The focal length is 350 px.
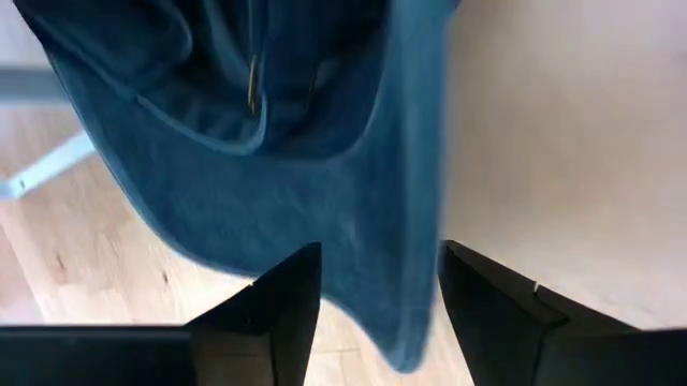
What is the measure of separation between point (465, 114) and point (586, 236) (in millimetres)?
60

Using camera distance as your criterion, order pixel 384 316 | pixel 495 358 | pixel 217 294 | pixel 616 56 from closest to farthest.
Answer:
pixel 495 358 → pixel 616 56 → pixel 384 316 → pixel 217 294

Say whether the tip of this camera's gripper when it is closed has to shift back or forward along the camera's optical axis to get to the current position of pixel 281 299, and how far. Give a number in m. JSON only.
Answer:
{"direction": "back", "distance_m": 0.043}

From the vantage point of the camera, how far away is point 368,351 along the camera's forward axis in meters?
0.169

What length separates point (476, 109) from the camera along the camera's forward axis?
12.5cm

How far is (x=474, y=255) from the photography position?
3.58 inches

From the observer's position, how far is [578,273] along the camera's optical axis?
124mm

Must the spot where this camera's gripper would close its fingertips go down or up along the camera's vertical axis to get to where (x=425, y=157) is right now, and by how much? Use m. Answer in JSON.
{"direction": "up", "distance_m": 0.033}

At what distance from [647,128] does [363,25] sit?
98mm

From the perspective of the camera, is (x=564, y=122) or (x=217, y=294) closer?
(x=564, y=122)

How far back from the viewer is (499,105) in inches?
4.80

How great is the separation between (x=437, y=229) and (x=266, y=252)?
7.6 centimetres

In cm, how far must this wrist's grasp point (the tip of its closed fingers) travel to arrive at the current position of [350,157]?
4.5

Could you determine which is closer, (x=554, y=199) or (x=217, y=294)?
(x=554, y=199)

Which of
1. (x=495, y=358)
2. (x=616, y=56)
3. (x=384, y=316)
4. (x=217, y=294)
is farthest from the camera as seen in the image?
(x=217, y=294)

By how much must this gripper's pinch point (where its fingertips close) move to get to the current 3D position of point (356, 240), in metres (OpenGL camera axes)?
(-0.005, -0.001, -0.038)

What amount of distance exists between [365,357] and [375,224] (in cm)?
7.4

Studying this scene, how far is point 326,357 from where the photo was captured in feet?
0.591

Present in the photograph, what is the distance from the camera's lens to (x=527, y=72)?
0.379 feet

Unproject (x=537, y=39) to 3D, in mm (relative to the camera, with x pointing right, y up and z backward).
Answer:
(63, 51, -112)

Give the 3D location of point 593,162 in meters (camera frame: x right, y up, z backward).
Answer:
(0.083, 0.011, -0.114)

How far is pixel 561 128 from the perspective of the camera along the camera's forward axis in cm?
11.5

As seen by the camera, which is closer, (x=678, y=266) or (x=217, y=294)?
(x=678, y=266)

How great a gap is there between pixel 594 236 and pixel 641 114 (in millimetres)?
42

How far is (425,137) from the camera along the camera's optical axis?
0.423 ft

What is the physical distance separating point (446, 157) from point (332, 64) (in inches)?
2.24

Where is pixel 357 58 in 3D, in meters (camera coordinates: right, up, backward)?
(0.005, 0.052, -0.130)
